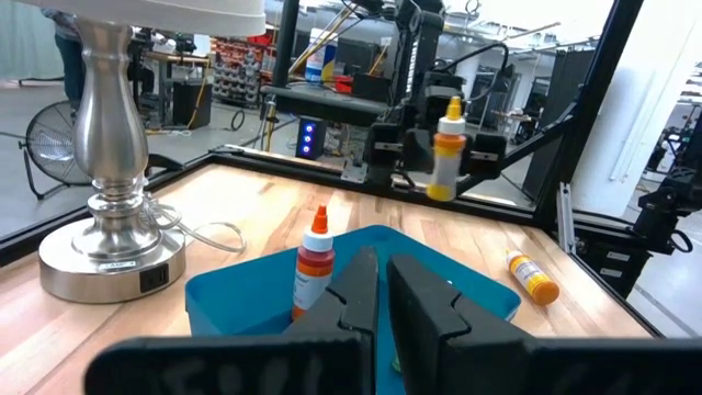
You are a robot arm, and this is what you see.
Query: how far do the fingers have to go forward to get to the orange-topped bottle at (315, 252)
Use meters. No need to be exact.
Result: Around 0.19 meters forward.
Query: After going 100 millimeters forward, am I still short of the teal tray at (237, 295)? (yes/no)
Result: Yes
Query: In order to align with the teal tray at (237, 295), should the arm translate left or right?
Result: That's left.
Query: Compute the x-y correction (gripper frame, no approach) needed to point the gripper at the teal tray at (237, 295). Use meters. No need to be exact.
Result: Move the gripper 0.12 meters left and 0.14 meters down.
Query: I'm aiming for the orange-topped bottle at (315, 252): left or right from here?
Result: Should be left.
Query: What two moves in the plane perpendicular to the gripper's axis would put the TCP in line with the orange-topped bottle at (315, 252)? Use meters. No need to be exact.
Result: Move 0.05 meters left and 0.10 meters down.
